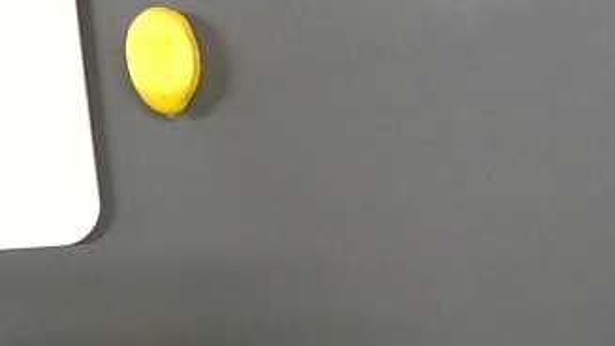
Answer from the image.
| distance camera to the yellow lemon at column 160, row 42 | 563 mm |
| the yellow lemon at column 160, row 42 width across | 57 mm |
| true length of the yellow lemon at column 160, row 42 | 83 mm |
